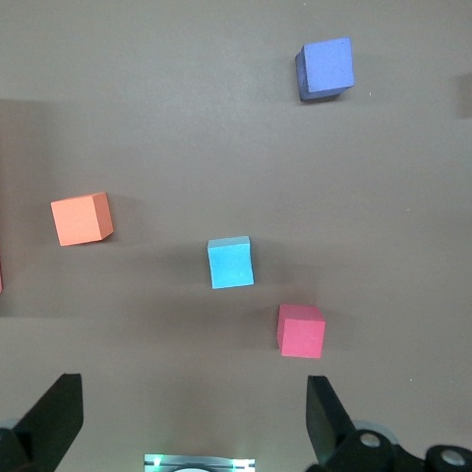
Prompt: Specify the displacement of the fingertips to the block @ x=83, y=218, resolved along the gripper's left-right, up-down and forward-back axes. Tell me briefly.
Response: 17.9 cm to the left, 6.0 cm up and 36.4 cm forward, gripper frame.

